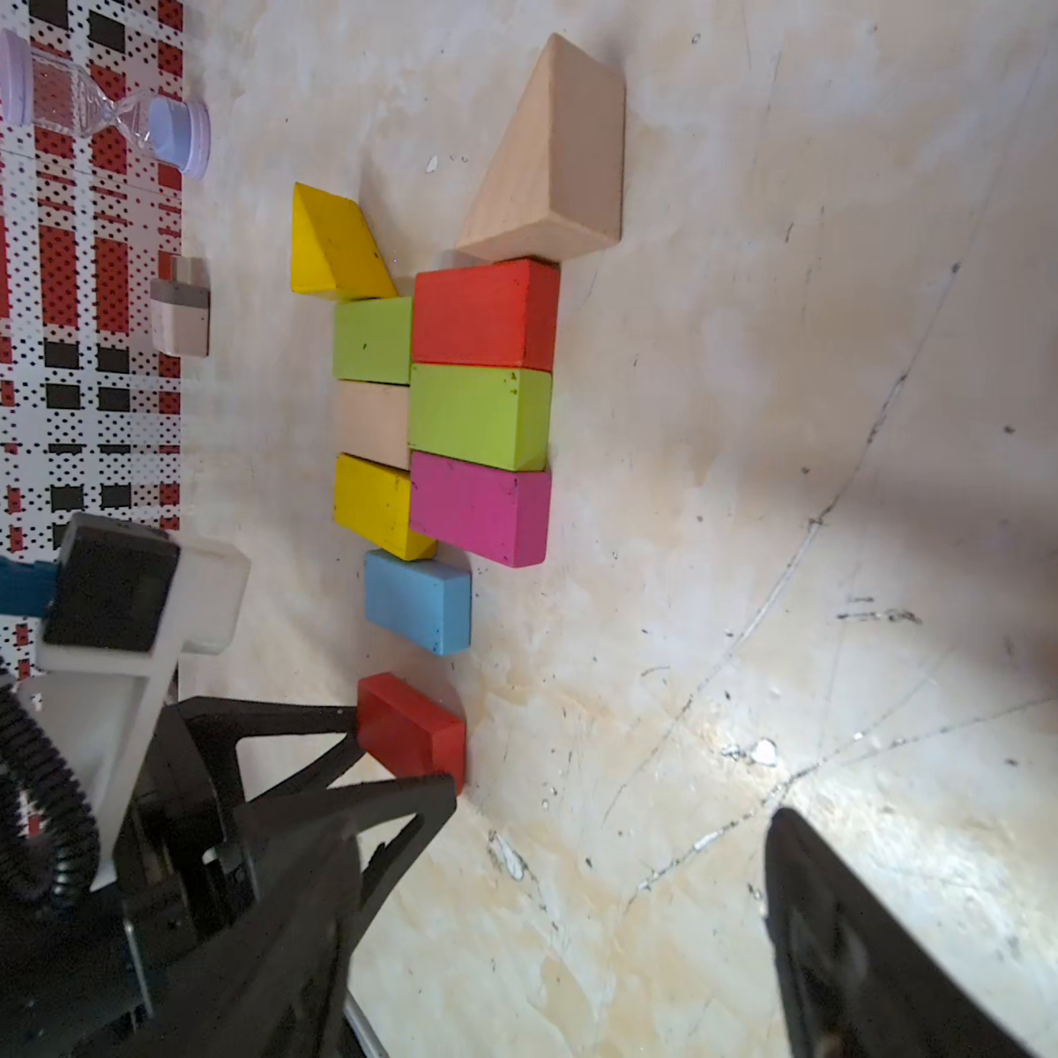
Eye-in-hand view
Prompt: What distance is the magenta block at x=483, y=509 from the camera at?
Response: 19.8 cm

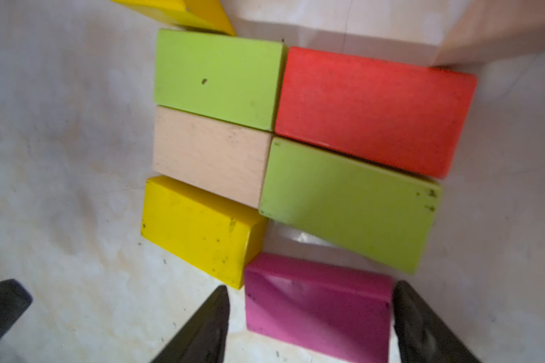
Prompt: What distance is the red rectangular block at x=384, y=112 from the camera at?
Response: 7.7 cm

